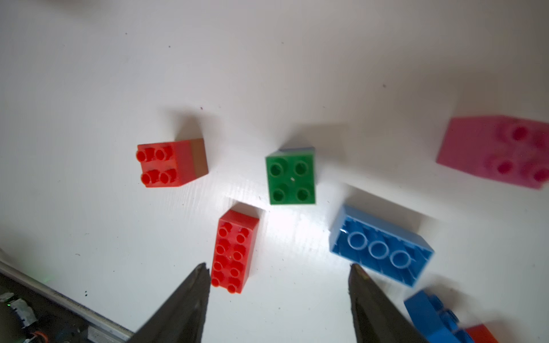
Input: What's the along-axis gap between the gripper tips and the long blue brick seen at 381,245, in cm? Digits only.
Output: 4.0
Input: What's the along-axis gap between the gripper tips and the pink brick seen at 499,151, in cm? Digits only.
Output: 3.4
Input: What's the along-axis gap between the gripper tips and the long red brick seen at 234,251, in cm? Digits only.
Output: 5.1
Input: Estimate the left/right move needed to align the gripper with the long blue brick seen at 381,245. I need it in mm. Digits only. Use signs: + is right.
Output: 74
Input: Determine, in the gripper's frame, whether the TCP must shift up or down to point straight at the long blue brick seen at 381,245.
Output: down
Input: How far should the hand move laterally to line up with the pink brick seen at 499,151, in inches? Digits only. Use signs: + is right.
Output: 4.6
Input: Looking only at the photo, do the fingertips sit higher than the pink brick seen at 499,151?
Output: no
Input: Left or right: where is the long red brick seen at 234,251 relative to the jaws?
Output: left
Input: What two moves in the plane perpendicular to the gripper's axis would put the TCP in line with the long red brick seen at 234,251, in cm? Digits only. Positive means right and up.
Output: -3.6, -4.1
